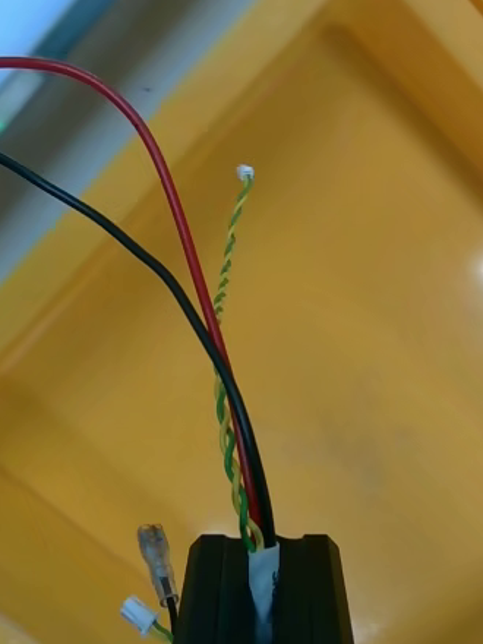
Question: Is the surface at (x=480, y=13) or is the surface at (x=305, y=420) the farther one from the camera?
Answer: surface at (x=305, y=420)

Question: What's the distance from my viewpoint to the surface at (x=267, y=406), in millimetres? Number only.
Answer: 287

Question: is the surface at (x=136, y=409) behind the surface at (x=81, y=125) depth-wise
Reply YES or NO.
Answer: YES

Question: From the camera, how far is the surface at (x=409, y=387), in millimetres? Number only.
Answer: 282

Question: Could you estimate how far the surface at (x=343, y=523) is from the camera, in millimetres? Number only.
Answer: 308

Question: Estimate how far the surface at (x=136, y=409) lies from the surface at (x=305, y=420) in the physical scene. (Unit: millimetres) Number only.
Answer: 83

